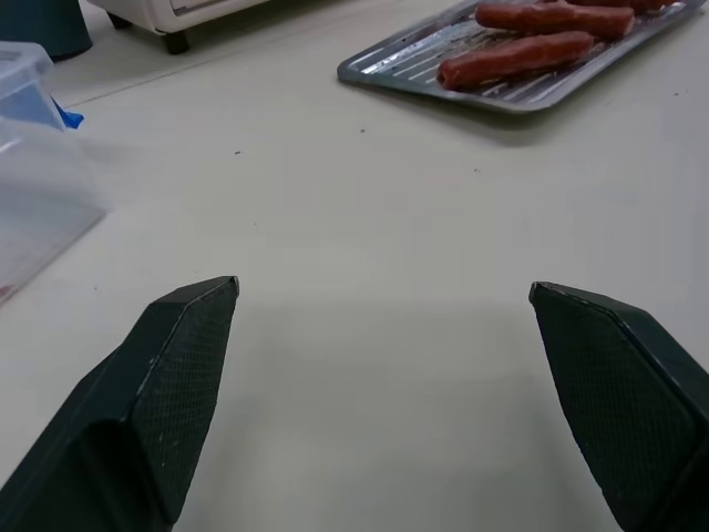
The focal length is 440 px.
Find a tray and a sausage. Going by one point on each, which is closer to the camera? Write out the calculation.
Tray: at (402, 63), depth ≈ 28.4 cm
Sausage: at (543, 52), depth ≈ 22.9 cm
Compare the depths: 22.9 < 28.4
Closer: sausage
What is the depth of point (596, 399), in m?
0.075
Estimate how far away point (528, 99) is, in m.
0.214
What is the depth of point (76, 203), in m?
0.196
